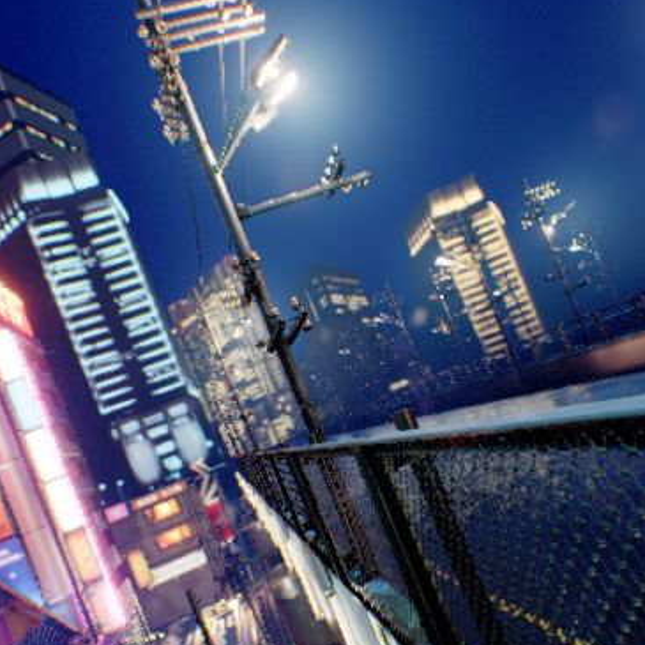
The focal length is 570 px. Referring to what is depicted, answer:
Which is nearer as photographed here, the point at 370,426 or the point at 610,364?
the point at 610,364

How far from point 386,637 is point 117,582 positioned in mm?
50496

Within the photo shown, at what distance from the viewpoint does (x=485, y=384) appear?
3208 centimetres

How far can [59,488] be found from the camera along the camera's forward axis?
3569 cm

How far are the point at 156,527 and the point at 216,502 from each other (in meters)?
6.74

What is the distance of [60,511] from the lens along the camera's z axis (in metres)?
35.4

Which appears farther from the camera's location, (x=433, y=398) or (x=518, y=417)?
(x=433, y=398)

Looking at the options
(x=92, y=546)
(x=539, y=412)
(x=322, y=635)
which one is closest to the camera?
(x=539, y=412)

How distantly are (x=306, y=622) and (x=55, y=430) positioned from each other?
4213 cm

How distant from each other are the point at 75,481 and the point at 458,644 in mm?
47184

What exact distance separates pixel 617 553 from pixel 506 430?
6500 mm

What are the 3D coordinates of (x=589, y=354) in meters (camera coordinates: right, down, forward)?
(10.97, 1.44, 22.93)

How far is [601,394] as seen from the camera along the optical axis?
1836cm

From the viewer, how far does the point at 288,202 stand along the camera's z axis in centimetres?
890

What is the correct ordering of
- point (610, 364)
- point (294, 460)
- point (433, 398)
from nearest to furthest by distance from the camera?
point (294, 460) → point (610, 364) → point (433, 398)

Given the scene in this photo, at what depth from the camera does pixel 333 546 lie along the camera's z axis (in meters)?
4.41

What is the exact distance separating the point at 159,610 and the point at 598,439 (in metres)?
64.7

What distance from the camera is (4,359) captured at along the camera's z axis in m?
37.1

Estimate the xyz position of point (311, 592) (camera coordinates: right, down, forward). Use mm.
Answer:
(-219, 5742, 11251)

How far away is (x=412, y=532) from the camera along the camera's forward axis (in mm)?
2045

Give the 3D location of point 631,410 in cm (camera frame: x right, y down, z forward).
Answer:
(39, 12, 70)

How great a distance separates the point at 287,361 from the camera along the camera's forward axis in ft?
27.1

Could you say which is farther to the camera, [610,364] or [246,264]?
[610,364]
